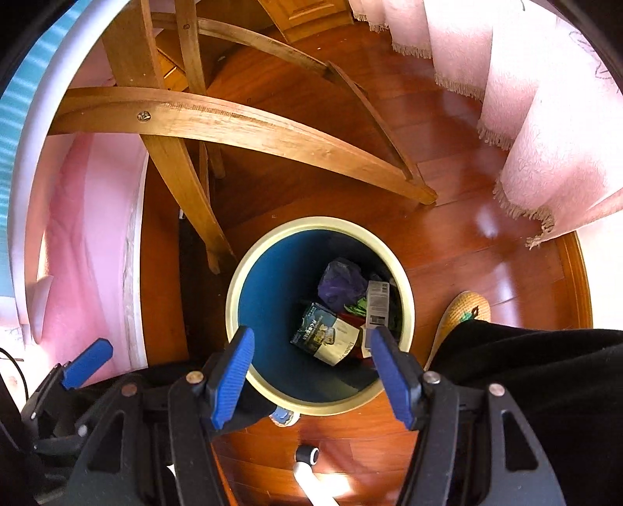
Depth reading at the spot at [169, 222]? Reply in plain English. The camera is 50.1 cm from the spot at [169, 222].
Depth reading at the spot at [337, 126]? Reply in plain English. The camera is 58.4 cm from the spot at [337, 126].
Depth reading at the spot at [500, 169]? Reply in plain English. The camera is 41.3 cm from the spot at [500, 169].
Depth reading at the spot at [351, 120]? Reply in plain English. The camera is 57.2 cm from the spot at [351, 120].
Depth reading at the spot at [482, 263]? Reply in plain English. The camera is 41.6 cm from the spot at [482, 263].
Depth reading at the spot at [389, 415]? Reply in plain English. The camera is 43.1 cm from the spot at [389, 415].
